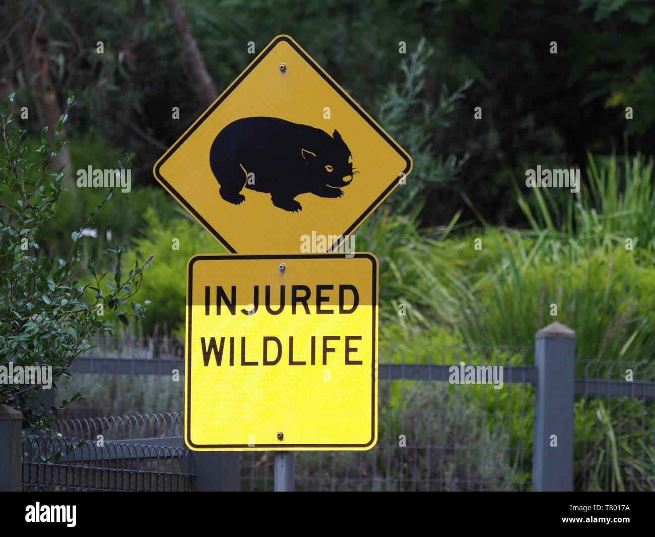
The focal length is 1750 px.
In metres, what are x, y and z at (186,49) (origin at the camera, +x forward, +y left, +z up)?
(24.97, 2.01, 3.12)

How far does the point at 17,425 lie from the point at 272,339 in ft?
4.22

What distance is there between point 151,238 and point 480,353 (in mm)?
8304

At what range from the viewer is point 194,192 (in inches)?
244

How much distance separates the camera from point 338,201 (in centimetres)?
609

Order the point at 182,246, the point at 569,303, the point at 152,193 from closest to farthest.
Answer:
1. the point at 569,303
2. the point at 182,246
3. the point at 152,193

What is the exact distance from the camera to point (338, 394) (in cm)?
577

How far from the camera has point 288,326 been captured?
585 centimetres

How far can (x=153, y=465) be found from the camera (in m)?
8.39

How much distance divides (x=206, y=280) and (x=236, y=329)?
8.6 inches

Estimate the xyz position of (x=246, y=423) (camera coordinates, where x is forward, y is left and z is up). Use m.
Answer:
(5.75, 0.27, -0.51)

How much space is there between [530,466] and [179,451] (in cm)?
529

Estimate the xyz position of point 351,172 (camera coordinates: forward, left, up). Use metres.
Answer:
(6.16, -0.09, 0.34)

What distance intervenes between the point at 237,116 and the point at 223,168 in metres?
0.20

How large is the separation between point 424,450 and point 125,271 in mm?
6480

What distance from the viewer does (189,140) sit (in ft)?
20.3

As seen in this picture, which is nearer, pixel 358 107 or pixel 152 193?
pixel 358 107

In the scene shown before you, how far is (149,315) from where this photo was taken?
17125 mm

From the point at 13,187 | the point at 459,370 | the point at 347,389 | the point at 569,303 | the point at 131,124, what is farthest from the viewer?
the point at 131,124

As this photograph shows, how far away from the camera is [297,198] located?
6090 millimetres

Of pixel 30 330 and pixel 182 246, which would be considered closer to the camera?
pixel 30 330

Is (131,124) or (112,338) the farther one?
(131,124)

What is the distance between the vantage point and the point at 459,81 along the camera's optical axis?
28578mm
